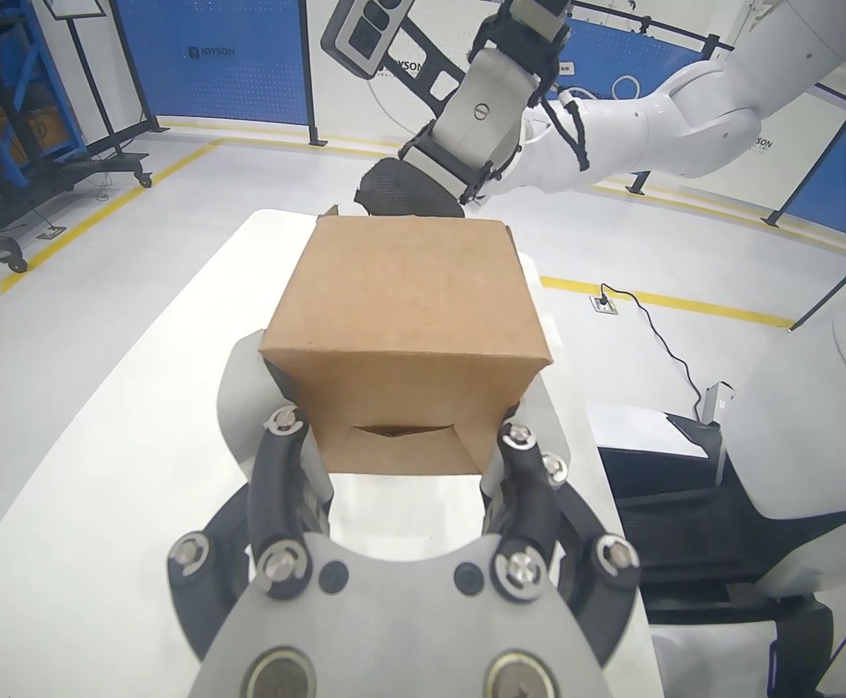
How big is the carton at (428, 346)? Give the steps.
Real size: about 7.8 cm
Opposite edges: (261, 342), (549, 349)
Apparent size = sqrt((549 - 261)^2 + (349 - 342)^2) = 288 px
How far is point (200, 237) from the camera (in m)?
1.632
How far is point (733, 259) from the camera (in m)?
2.062
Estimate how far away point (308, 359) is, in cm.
8.6
